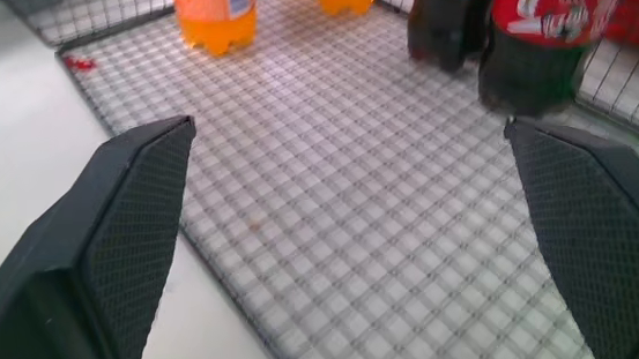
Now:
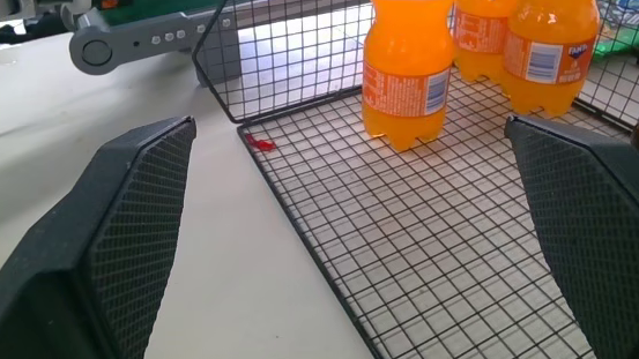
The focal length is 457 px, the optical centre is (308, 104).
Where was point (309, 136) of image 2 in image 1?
[130, 54]
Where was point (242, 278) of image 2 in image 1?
[53, 186]
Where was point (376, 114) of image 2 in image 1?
[186, 23]
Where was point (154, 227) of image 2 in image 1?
on the gripper
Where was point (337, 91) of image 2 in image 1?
[161, 8]
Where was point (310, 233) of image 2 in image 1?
hidden
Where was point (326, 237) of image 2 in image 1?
hidden
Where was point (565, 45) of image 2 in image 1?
out of view
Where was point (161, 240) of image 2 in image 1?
on the gripper
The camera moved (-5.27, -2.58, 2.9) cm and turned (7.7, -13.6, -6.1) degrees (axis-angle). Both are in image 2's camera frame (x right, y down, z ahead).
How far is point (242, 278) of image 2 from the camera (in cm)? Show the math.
Match in image 1: (53, 186)
Lens distortion: small
With the camera's turn undone = (53, 186) rotated by (-7.7, 13.6, 6.1) degrees = (166, 220)
Disparity in x = 166 − 242 = -76 px
Pixels from centre = 166 − 308 = -142 px
Depth = (focal length × move right − pixels from centre × move ahead) ÷ disparity = (457 × (-5.27) − (-142) × 2.9) ÷ (-76) = (-2408.39 − (-411.8)) ÷ (-76) = -1996.59 ÷ (-76) = 26.3 cm
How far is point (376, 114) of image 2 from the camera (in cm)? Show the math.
Match in image 1: (186, 23)
Lens distortion: small
With the camera's turn undone = (186, 23) rotated by (-7.7, 13.6, 6.1) degrees = (304, 81)
Disparity in x = 304 − 376 = -72 px
Pixels from centre = 304 − 308 = -4 px
Depth = (focal length × move right − pixels from centre × move ahead) ÷ disparity = (457 × (-5.27) − (-4) × 2.9) ÷ (-72) = (-2408.39 − (-11.6)) ÷ (-72) = -2396.79 ÷ (-72) = 33.3 cm
